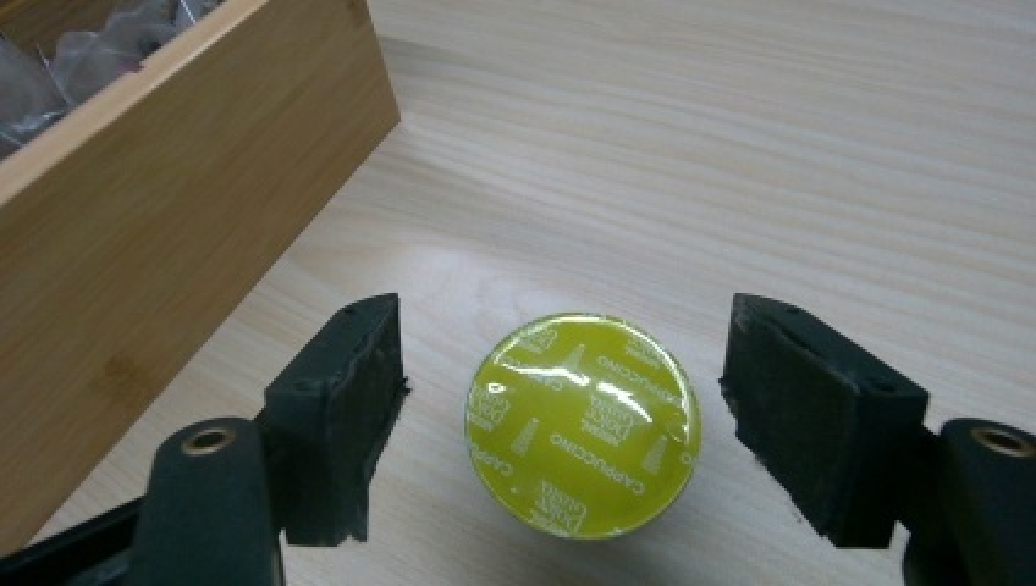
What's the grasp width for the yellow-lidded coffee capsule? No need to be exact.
2 inches
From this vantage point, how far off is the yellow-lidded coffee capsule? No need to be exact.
5 inches
